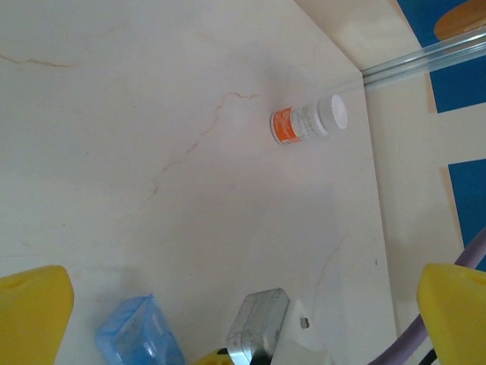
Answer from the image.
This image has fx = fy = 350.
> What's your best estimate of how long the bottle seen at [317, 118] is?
roughly 8.9 centimetres
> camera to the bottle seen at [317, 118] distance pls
roughly 38.6 centimetres
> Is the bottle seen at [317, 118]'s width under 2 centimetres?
no
